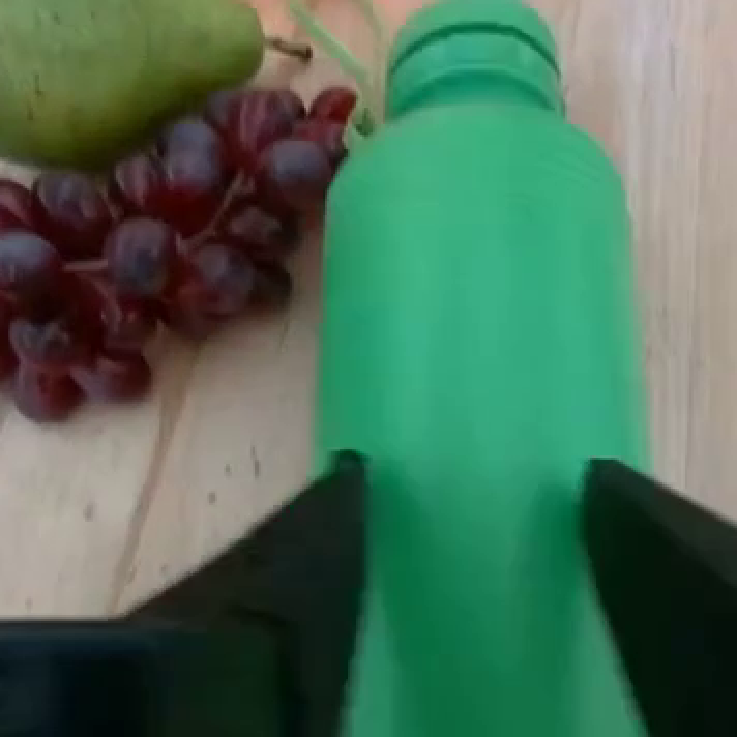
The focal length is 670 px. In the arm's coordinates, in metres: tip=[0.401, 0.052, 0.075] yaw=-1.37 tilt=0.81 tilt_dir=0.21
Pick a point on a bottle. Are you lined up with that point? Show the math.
Bottle: pixel (481, 365)
Spot straight below the gripper: (474, 478)
Gap right in the picture ~ 0.001 m
Gap up in the picture ~ 0.016 m
Picture right, in the arm's axes = (cos(yaw), sin(yaw)) = (cos(-1.37), sin(-1.37)) = (0.199, -0.980)
Picture up, in the arm's axes = (-sin(yaw), cos(yaw)) = (0.980, 0.199)
Move = gap right * picture right + gap up * picture up = 0.001 * (0.199, -0.980) + 0.016 * (0.980, 0.199) = (0.016, 0.002) m
Goal = tip + move = (0.401, 0.052) + (0.016, 0.002) = (0.417, 0.054) m
Distance to move = sqrt(0.016**2 + 0.002**2) = 0.016 m
Lined up (within 0.02 m)? 0.016 < 0.02, so yes
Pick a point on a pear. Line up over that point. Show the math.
Pear: pixel (73, 67)
Spot straight below the gripper: (474, 478)
Gap right in the picture ~ -0.098 m
Gap up in the picture ~ 0.112 m
Picture right, in the arm's axes = (cos(yaw), sin(yaw)) = (cos(-1.37), sin(-1.37)) = (0.199, -0.980)
Picture up, in the arm's axes = (-sin(yaw), cos(yaw)) = (0.980, 0.199)
Move = gap right * picture right + gap up * picture up = -0.098 * (0.199, -0.980) + 0.112 * (0.980, 0.199) = (0.090, 0.118) m
Goal = tip + move = (0.401, 0.052) + (0.090, 0.118) = (0.491, 0.170) m
Distance to move = sqrt(0.090**2 + 0.118**2) = 0.148 m
Already lined up (within 0.02 m)? 0.148 >= 0.02, so no
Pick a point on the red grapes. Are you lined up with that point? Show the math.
Red grapes: pixel (73, 272)
Spot straight below the gripper: (474, 478)
Gap right in the picture ~ -0.096 m
Gap up in the picture ~ 0.062 m
Picture right, in the arm's axes = (cos(yaw), sin(yaw)) = (cos(-1.37), sin(-1.37)) = (0.199, -0.980)
Picture up, in the arm's axes = (-sin(yaw), cos(yaw)) = (0.980, 0.199)
Move = gap right * picture right + gap up * picture up = -0.096 * (0.199, -0.980) + 0.062 * (0.980, 0.199) = (0.042, 0.106) m
Goal = tip + move = (0.401, 0.052) + (0.042, 0.106) = (0.443, 0.158) m
Distance to move = sqrt(0.042**2 + 0.106**2) = 0.114 m
Lined up (within 0.02 m)? 0.114 >= 0.02, so no
